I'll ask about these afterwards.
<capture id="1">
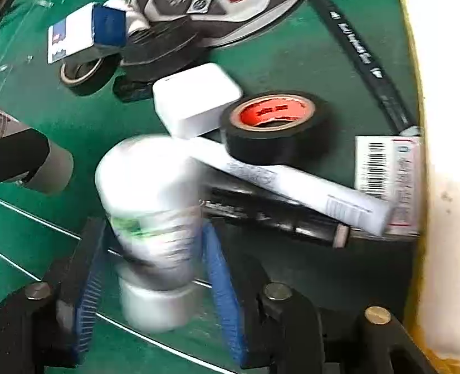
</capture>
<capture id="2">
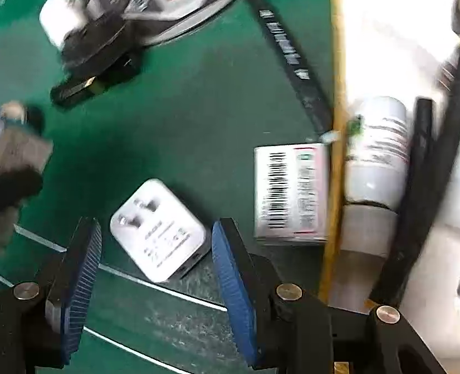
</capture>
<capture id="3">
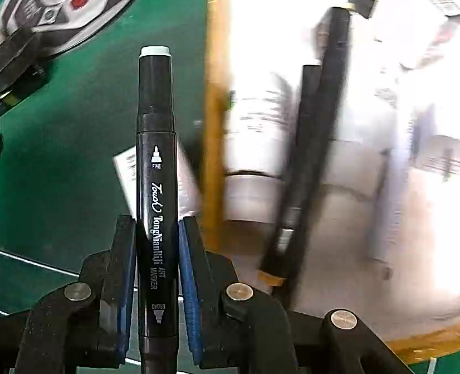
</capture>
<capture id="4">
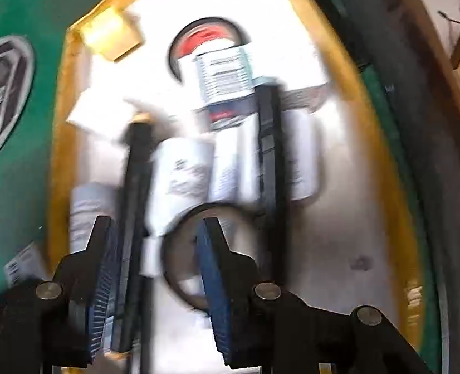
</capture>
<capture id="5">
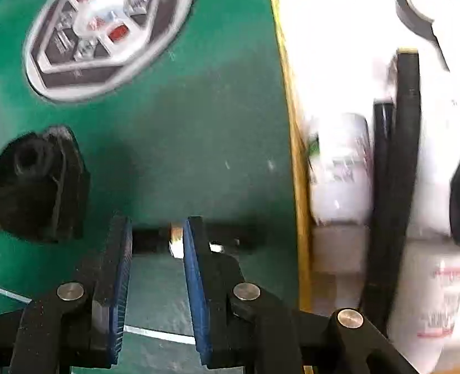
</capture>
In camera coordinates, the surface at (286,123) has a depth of twenty-one centimetres.
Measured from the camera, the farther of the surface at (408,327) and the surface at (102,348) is the surface at (408,327).
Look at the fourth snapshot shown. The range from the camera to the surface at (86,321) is seven centimetres.
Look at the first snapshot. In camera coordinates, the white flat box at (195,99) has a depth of twenty centimetres.
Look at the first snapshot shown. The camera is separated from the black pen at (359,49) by twenty centimetres.
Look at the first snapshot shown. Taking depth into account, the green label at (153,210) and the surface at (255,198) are nine centimetres apart.
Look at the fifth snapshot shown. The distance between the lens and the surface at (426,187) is fifteen centimetres.
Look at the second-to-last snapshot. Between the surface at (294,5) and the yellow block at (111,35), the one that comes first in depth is the surface at (294,5).
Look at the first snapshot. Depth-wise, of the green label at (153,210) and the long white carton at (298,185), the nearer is the green label.
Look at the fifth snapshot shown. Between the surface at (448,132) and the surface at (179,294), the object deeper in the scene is the surface at (179,294).
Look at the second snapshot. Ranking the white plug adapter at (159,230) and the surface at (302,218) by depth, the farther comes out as the white plug adapter at (159,230).
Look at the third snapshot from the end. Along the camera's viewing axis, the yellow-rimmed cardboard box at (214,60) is eighteen centimetres out.
